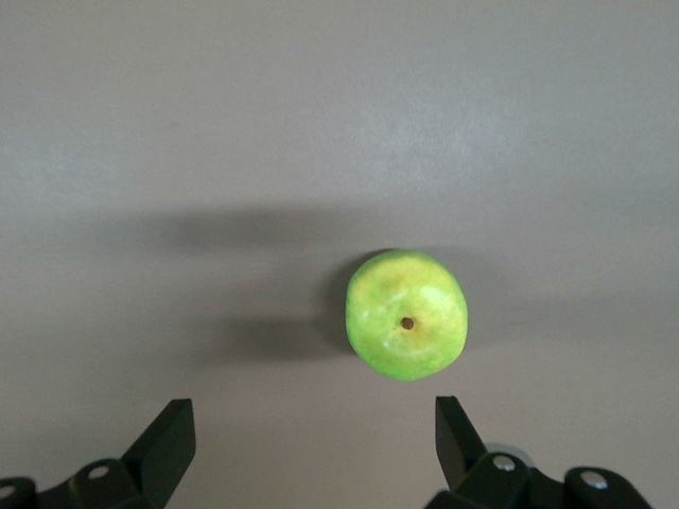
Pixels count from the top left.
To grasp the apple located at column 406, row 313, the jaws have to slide right.
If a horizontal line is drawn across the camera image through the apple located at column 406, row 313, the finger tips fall below it.
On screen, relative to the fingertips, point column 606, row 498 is lower.
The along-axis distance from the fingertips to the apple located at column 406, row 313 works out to 0.08 m.
